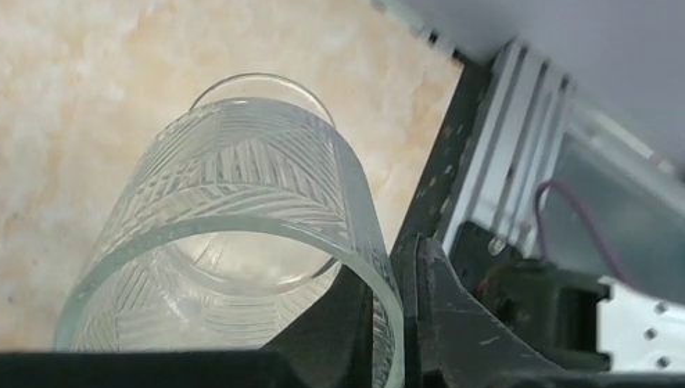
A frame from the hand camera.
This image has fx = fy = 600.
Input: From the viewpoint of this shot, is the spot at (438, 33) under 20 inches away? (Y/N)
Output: N.
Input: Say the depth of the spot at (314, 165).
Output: 5.6 inches.
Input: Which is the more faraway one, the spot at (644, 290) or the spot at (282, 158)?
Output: The spot at (644, 290).
